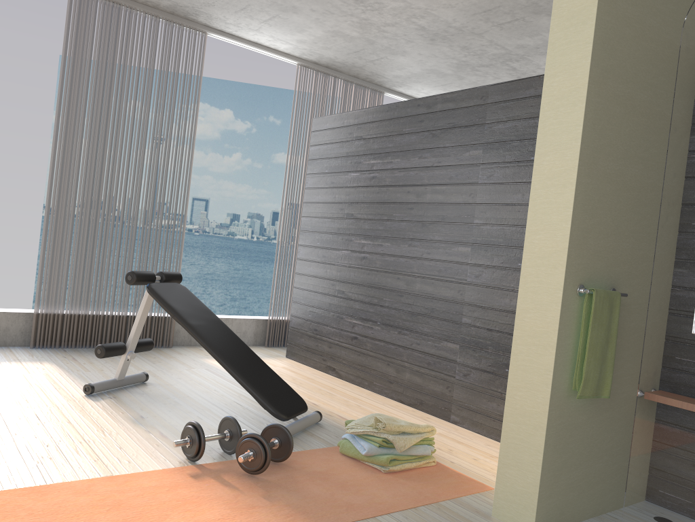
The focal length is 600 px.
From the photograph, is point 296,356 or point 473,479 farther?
point 296,356

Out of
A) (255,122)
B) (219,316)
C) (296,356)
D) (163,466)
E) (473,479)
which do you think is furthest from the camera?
(255,122)

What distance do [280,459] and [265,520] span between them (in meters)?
0.56

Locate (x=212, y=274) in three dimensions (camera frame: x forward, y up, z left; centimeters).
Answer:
(3393, -75, 763)

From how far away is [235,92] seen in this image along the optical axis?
3379 centimetres

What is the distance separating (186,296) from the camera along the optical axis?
3.63 metres

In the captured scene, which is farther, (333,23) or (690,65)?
(333,23)

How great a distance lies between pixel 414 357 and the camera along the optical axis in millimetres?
4106

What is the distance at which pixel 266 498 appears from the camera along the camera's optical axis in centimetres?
236

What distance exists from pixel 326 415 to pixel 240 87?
32529 millimetres

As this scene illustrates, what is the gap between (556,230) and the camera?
2321mm

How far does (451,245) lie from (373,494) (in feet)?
6.09

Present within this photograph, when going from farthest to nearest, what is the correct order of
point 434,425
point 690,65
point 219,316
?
point 219,316
point 434,425
point 690,65

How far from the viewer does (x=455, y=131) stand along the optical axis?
157 inches

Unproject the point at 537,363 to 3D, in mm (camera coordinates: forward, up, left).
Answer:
(2336, -399, -736)

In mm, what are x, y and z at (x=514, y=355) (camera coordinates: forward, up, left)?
(2422, -381, -673)

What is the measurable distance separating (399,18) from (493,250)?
1.99 meters

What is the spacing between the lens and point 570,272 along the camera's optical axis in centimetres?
230

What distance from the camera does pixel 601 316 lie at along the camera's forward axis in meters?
2.33

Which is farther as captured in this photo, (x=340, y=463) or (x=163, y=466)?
(x=340, y=463)

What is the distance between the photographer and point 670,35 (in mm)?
2612

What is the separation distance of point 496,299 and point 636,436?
63.1 inches

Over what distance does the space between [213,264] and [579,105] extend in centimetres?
3275
